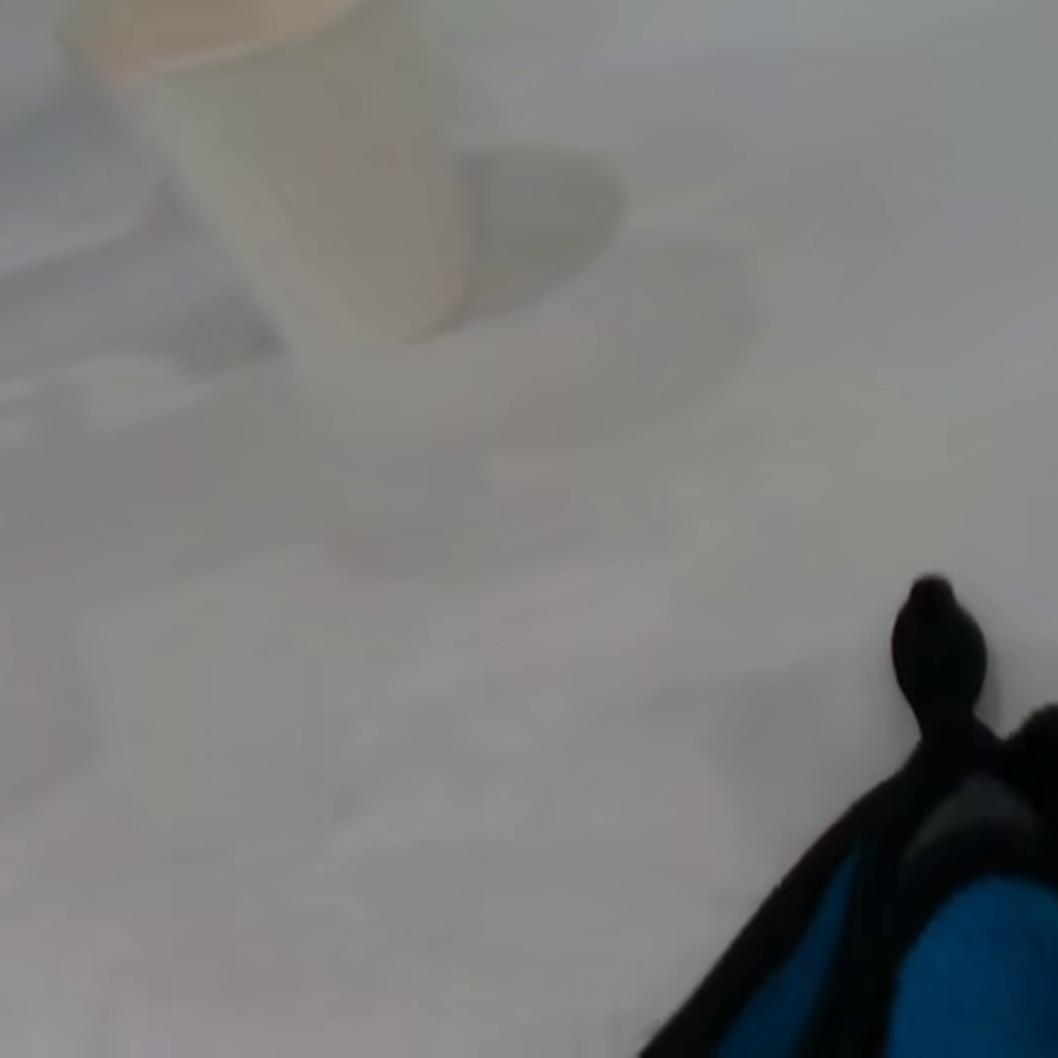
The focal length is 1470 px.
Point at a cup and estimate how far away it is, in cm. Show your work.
Location: (291, 130)
Edges: (160, 154), (438, 87)
Apparent span = sqrt((438 - 160)^2 + (154 - 87)^2) = 286 px
Physical span ≈ 5.9 cm
Depth = focal length * physical span / apparent span = 1470 * 5.9 / 286 = 30.3 cm
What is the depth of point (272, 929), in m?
0.25
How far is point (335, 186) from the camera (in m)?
0.31
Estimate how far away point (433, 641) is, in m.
0.29
